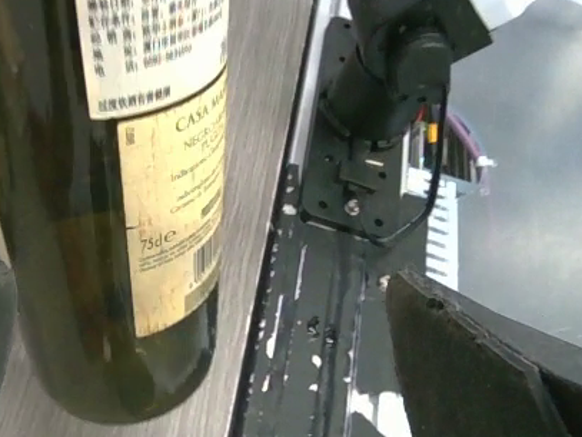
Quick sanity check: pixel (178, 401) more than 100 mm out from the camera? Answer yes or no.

Yes

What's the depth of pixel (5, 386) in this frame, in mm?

304 mm

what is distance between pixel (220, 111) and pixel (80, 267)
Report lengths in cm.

6.0 cm

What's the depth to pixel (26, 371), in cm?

31.2 cm

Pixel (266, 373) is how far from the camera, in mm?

358 mm

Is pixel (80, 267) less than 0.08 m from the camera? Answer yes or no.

No

